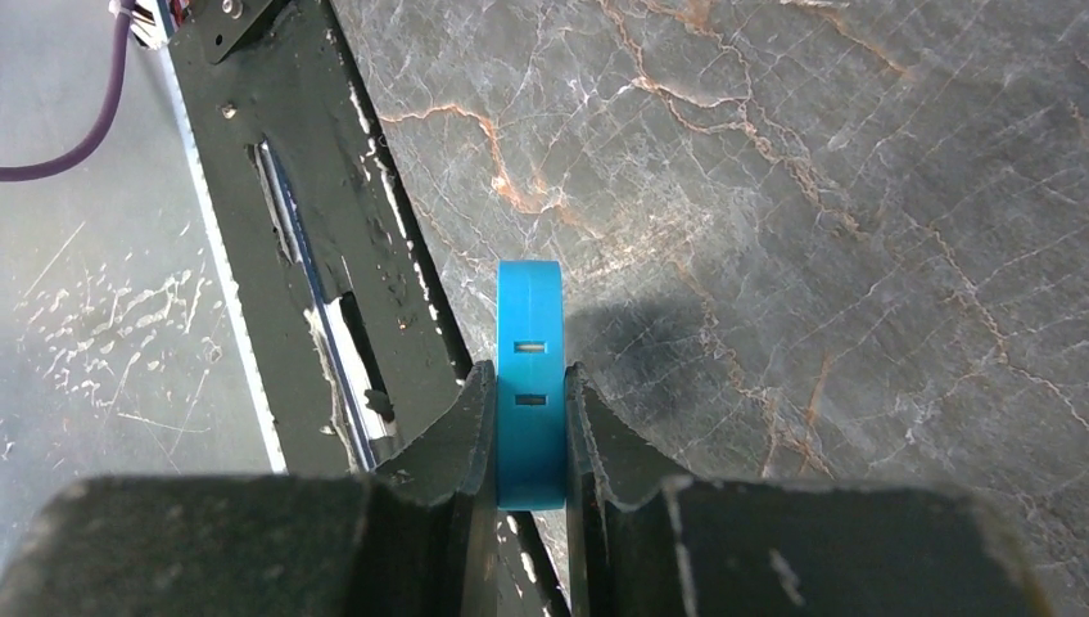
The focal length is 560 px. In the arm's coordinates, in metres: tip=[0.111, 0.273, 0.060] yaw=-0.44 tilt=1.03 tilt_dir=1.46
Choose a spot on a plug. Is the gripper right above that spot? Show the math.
Plug: pixel (529, 323)
Where the gripper would land: (608, 365)
Error right in the picture ≈ 0.007 m, ignoring height (the point only appears left of the landing spot because of the viewpoint)
Error up in the picture ≈ 0.012 m
Picture right, in the arm's axes = (cos(yaw), sin(yaw)) = (cos(-0.44), sin(-0.44)) = (0.905, -0.426)
Picture up, in the arm's axes = (-sin(yaw), cos(yaw)) = (0.426, 0.905)
Move = error right × picture right + error up × picture up = 0.007 × (0.905, -0.426) + 0.012 × (0.426, 0.905) = (0.011, 0.008) m
Goal = tip + move = (0.111, 0.273) + (0.011, 0.008) = (0.122, 0.281) m
Length of the move = √(0.011² + 0.008²) = 0.014 m
Lined up (within 0.02 m)? 0.014 < 0.02, so yes
